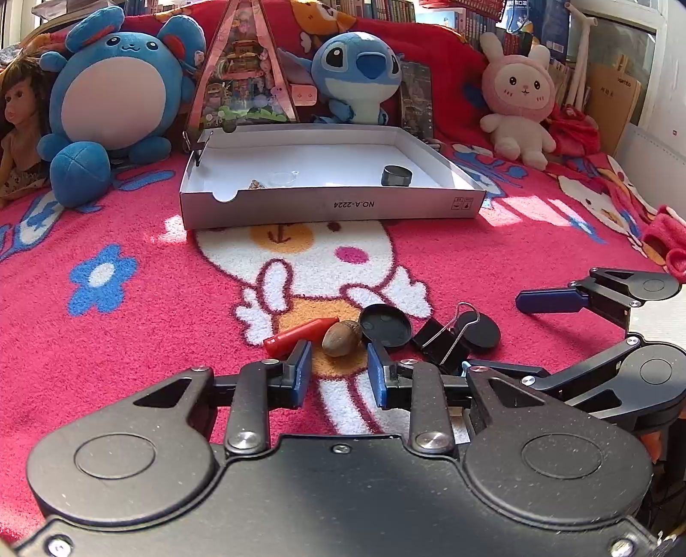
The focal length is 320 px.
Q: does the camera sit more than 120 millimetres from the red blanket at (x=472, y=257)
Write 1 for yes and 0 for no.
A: 1
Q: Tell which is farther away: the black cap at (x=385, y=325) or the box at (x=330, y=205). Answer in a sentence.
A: I think the box.
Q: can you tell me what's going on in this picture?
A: a black gripper with blue tips reaches toward a few small items on a bright pinkish-red patterned blanket, with a shallow open box and some stuffed toys behind them.
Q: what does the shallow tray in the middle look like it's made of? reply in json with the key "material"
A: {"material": "cardboard"}
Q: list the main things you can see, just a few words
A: plush toys, shallow box, binder clip, round black caps, red tube, brown nut-like thing, patterned blanket, gripper
